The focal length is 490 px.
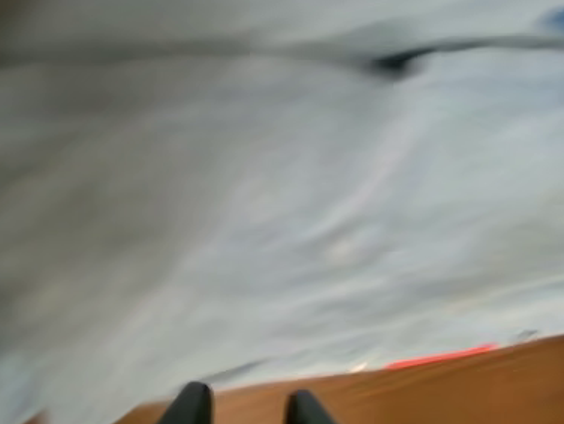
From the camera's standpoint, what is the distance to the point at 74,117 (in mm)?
112

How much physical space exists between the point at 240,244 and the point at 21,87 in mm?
78

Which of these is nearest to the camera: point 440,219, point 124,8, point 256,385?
point 124,8

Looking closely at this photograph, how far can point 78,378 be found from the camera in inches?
7.04

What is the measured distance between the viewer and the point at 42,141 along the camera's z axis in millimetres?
114

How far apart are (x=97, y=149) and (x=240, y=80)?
0.039 meters

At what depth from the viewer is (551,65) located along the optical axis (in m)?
0.146

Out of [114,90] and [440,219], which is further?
[440,219]

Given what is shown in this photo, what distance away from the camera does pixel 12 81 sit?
10.3cm

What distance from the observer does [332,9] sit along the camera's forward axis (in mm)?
115

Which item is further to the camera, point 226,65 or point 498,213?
point 498,213

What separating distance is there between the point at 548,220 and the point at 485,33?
99 millimetres

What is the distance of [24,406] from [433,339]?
0.606 ft

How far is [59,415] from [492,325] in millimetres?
208

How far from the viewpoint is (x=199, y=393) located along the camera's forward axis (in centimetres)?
8.4

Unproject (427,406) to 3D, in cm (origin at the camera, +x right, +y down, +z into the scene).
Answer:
(8.9, 12.0, 29.8)

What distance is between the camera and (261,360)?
207 mm

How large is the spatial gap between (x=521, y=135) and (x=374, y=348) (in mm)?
116

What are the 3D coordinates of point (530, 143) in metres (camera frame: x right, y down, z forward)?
(0.081, -0.022, 0.166)

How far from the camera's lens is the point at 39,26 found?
0.321 ft

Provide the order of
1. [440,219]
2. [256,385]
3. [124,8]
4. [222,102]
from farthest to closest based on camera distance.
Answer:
1. [256,385]
2. [440,219]
3. [222,102]
4. [124,8]

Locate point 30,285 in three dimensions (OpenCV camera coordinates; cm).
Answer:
(-7.6, 2.2, 14.2)

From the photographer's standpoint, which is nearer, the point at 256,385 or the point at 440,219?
the point at 440,219
